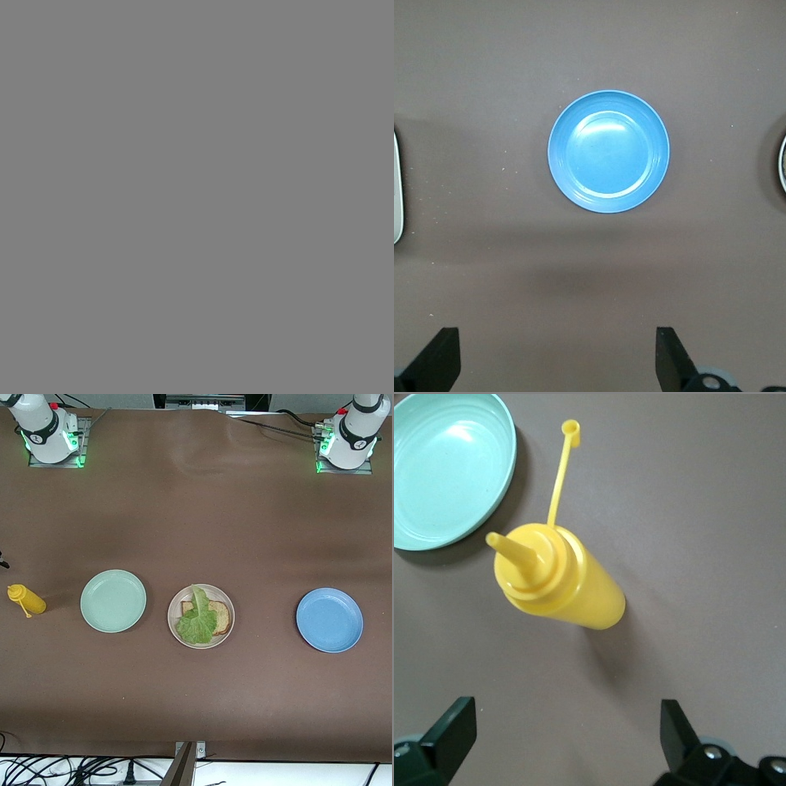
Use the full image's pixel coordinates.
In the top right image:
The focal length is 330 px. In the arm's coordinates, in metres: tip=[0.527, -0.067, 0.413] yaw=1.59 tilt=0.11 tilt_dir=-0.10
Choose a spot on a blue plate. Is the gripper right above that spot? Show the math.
Blue plate: pixel (607, 151)
Spot straight below the gripper: (577, 198)
Gap right in the image ≈ 0.053 m
Gap up in the image ≈ 0.078 m
Image right, in the arm's axes = (cos(yaw), sin(yaw)) = (cos(1.59), sin(1.59)) = (-0.019, 1.000)
Image up, in the arm's axes = (-sin(yaw), cos(yaw)) = (-1.000, -0.019)
Move = gap right * image right + gap up * image up = 0.053 * (-0.019, 1.000) + 0.078 * (-1.000, -0.019) = (-0.079, 0.052) m
New position = tip + move = (0.527, -0.067) + (-0.079, 0.052) = (0.448, -0.015) m
Distance to move = sqrt((-0.079)^2 + 0.052^2) = 0.095 m
Lined up (within 0.02 m)? 0.095 >= 0.02, so no
